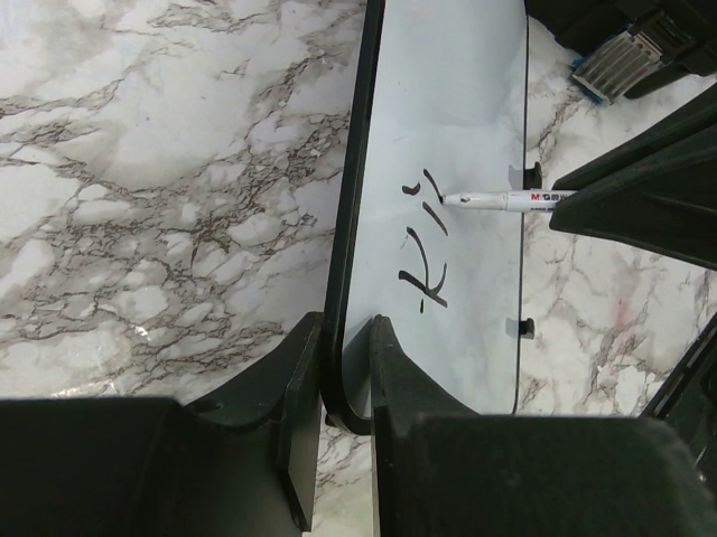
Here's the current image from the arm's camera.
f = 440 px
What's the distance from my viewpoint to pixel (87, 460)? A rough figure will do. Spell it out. Three centimetres.
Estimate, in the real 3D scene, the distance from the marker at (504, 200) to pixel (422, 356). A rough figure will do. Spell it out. Eight centimetres.
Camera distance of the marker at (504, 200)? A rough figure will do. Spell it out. Twenty centimetres.
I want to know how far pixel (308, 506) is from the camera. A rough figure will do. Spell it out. Ten centimetres.
